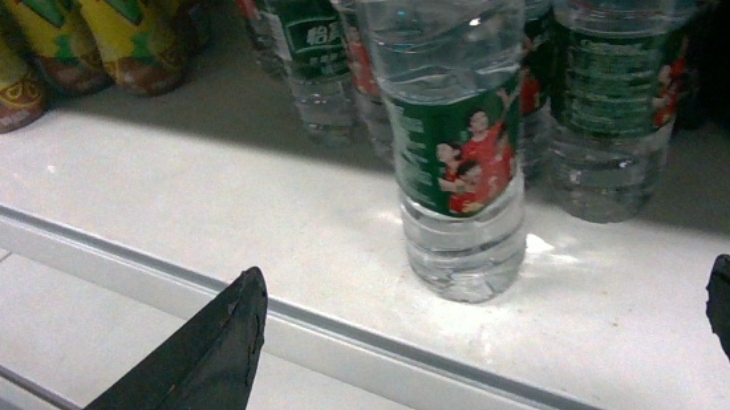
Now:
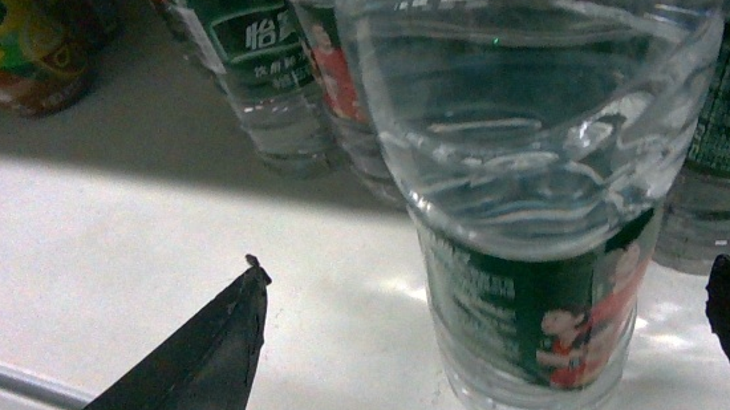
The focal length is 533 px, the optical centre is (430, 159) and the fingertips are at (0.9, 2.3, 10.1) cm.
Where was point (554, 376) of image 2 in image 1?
[450, 201]
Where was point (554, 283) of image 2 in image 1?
[441, 123]
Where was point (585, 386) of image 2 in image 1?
[472, 216]
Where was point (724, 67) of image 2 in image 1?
[578, 59]
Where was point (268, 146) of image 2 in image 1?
[312, 117]
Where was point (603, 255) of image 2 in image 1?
[469, 109]
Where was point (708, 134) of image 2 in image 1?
[579, 105]
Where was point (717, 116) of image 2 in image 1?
[582, 92]
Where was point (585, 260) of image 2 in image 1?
[455, 108]
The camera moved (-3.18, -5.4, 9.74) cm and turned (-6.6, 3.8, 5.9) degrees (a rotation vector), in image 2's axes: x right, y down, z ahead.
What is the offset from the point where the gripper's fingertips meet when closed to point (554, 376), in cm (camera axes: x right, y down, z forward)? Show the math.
In image 1: (450, 201)
Lens distortion: small
Without the rotation = (450, 201) rotated by (6.6, -3.8, -5.9) degrees = (416, 139)
Shift in y = 139 - 376 = -237 px
Pixels from centre = 139 - 159 = -20 px
Depth = (focal length * move down - pixels from centre * move ahead) / shift = (533 * (-5.4) - (-20) * 9.74) / (-237) = (-2878.2 - (-194.8)) / (-237) = -2683.4 / (-237) = 11.3 cm
Right of the camera = (x - centre x) * depth / focal length = (554 - 430) * 11.3 / 533 = 2.6 cm
Down from the camera = (y - centre y) * depth / focal length = (376 - 159) * 11.3 / 533 = 4.6 cm
Offset = (right, down, depth) - fingertips = (2.6, 4.6, 11.3) - (0.9, 2.3, 10.1) = (1.7, 2.3, 1.2) cm
Would the fingertips close on that exact spot? no
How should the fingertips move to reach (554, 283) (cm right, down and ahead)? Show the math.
In image 1: (441, 123)
Lens distortion: small
Without the rotation = (441, 123) rotated by (6.6, -3.8, -5.9) degrees = (399, 61)
Shift in y = 61 - 283 = -222 px
Pixels from centre = 61 - 159 = -98 px
Depth = (focal length * move down - pixels from centre * move ahead) / shift = (533 * (-5.4) - (-98) * 9.74) / (-222) = (-2878.2 - (-954.52)) / (-222) = -1923.68 / (-222) = 8.7 cm
Right of the camera = (x - centre x) * depth / focal length = (554 - 430) * 8.7 / 533 = 2.0 cm
Down from the camera = (y - centre y) * depth / focal length = (283 - 159) * 8.7 / 533 = 2.0 cm
Offset = (right, down, depth) - fingertips = (2.0, 2.0, 8.7) - (0.9, 2.3, 10.1) = (1.1, -0.3, -1.4) cm
Would the fingertips close on that exact spot? yes
